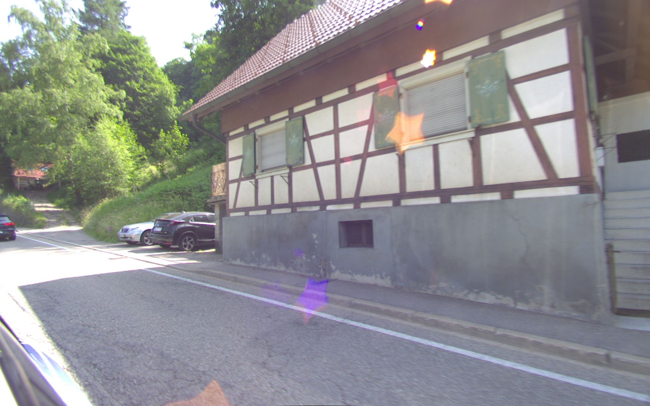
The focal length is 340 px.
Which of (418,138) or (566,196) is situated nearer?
(566,196)

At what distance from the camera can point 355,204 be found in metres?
6.37

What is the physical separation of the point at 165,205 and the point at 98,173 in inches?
650

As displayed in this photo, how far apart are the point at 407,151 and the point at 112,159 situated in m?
32.2

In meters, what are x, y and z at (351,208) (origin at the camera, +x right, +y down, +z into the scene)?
(0.59, 0.13, 6.44)

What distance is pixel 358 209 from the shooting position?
634 centimetres

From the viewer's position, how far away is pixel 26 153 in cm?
3063

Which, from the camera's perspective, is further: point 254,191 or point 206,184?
point 206,184

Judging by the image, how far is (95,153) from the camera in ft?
99.5

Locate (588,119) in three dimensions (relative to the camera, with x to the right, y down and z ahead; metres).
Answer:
(3.32, -0.98, 4.17)

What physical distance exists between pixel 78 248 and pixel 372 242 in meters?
14.6

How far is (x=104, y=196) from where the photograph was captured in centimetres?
3708

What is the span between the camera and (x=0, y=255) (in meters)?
12.8

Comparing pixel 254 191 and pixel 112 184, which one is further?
pixel 112 184

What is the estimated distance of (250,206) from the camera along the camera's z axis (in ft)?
27.9

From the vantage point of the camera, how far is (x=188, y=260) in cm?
1126

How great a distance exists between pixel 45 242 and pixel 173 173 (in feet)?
71.2

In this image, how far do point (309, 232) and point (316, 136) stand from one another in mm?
1953

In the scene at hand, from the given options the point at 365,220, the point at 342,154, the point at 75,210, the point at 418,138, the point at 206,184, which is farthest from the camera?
the point at 75,210

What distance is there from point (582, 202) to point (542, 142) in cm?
88

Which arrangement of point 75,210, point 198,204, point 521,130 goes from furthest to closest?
point 75,210 > point 198,204 > point 521,130

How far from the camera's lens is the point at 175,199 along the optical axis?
19.5 meters

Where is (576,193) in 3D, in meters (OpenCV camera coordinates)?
(3.21, -0.11, 4.22)
